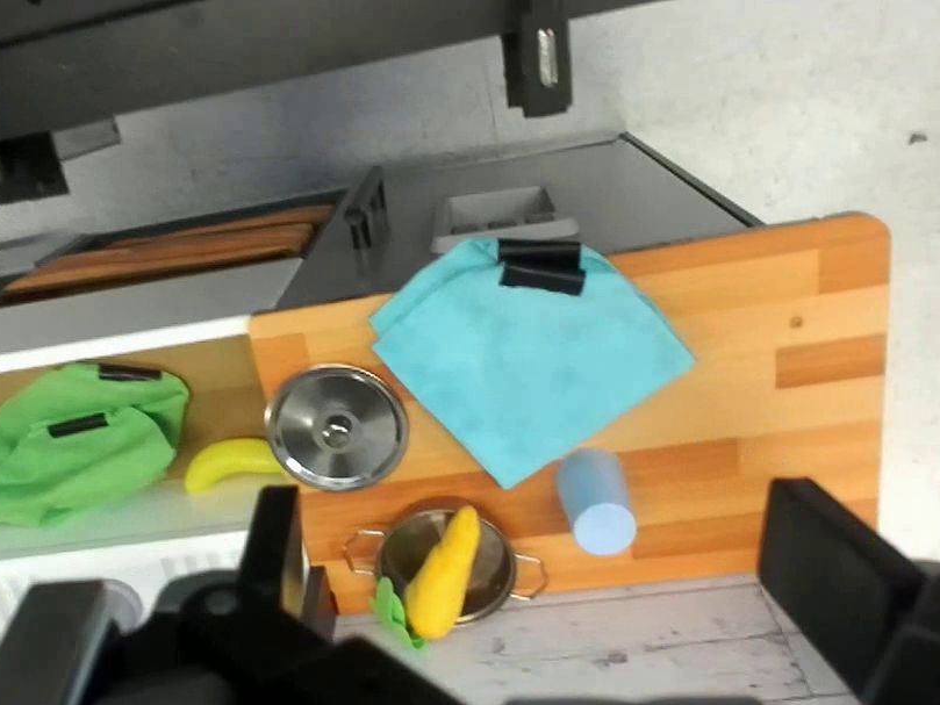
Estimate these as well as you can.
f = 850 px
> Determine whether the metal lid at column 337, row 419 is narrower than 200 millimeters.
Yes.
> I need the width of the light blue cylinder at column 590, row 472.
Maybe 42 millimeters.
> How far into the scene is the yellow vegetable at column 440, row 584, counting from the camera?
Approximately 577 millimeters.
